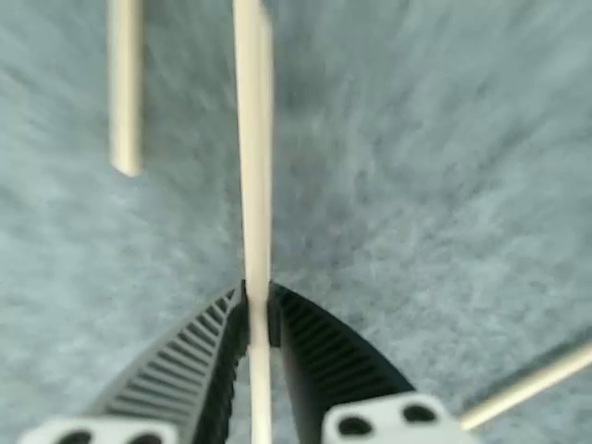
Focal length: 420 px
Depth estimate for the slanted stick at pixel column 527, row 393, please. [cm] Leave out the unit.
16.0

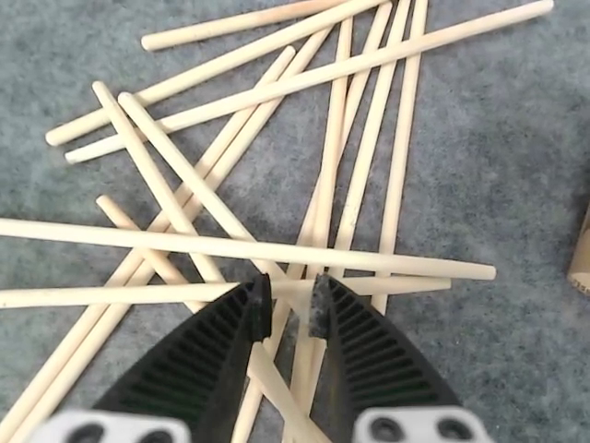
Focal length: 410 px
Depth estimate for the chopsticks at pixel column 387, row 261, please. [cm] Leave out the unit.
14.4

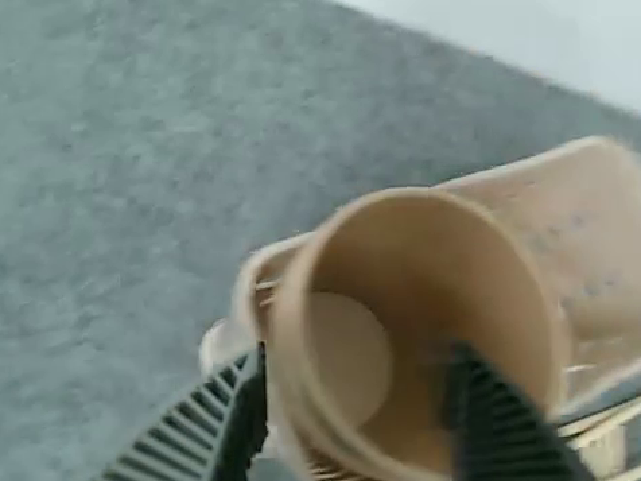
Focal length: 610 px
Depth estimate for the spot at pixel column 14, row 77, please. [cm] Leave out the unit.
30.2

